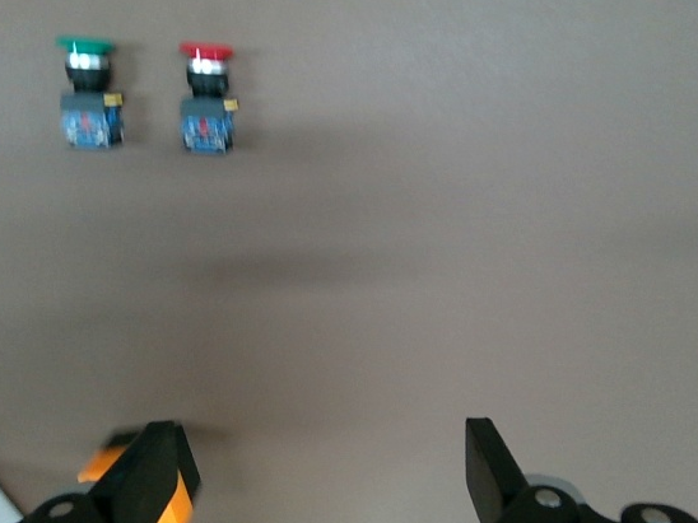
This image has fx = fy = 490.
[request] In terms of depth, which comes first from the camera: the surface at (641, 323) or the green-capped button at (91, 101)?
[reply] the green-capped button at (91, 101)
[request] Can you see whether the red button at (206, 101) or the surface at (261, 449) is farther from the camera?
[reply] the surface at (261, 449)
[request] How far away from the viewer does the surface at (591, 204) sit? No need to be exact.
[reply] around 41 cm
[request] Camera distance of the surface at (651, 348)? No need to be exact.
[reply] around 45 cm
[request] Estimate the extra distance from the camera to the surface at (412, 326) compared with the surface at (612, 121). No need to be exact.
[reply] around 6 cm
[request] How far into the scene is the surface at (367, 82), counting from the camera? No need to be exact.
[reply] around 38 cm
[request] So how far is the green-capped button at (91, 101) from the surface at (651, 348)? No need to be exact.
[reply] around 52 cm
